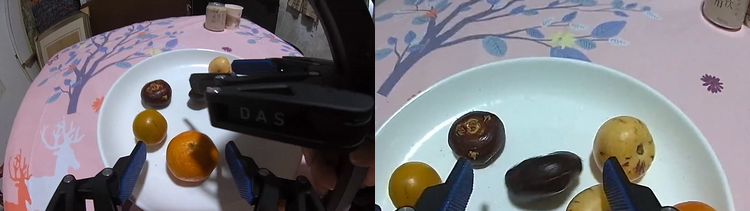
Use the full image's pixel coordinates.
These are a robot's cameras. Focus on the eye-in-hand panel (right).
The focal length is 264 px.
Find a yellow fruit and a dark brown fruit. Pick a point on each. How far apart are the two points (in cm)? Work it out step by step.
Yellow fruit: at (624, 146), depth ≈ 14.4 cm
Dark brown fruit: at (544, 179), depth ≈ 14.3 cm
Difference across the image ≈ 4.9 cm
Depth difference = 14.4 − 14.3 = 0.1 cm
Total distance = √(difference across the image² + depth difference²) = √(4.9² + 0.1²) = 4.9 cm
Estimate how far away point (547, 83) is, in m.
0.21
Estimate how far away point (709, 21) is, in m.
0.30
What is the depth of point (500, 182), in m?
0.18
